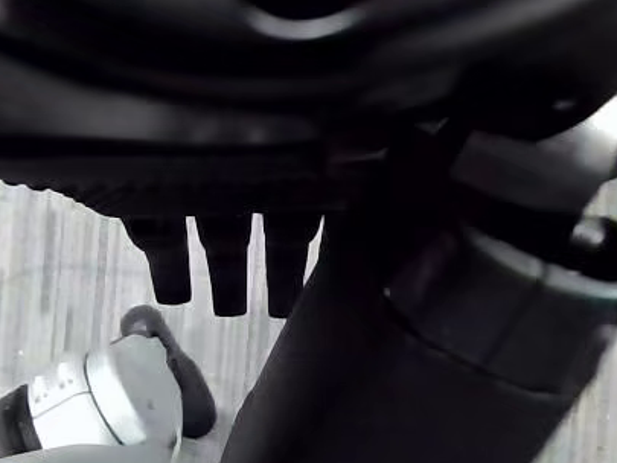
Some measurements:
Input: Looking at this photo, is point (2, 288) or point (116, 200) farther from where the picture was taken?
Output: point (2, 288)
Input: distance point (2, 288) and point (83, 245)
Output: Best guess: 12 cm.
Input: Estimate how far from the lens point (459, 427) is.
Output: Point (459, 427) sits about 6 cm away.
